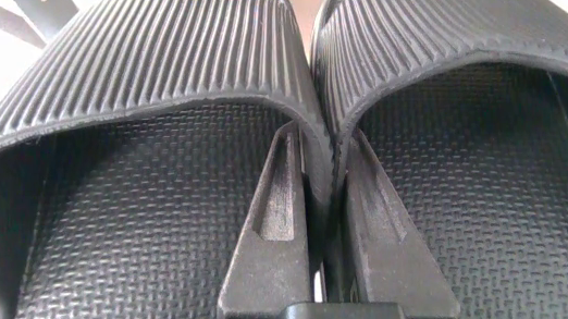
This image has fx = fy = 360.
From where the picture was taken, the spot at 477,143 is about 0.137 metres away.
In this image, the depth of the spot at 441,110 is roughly 0.137 metres.
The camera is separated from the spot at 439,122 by 0.138 metres.
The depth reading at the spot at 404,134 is 0.134 metres.
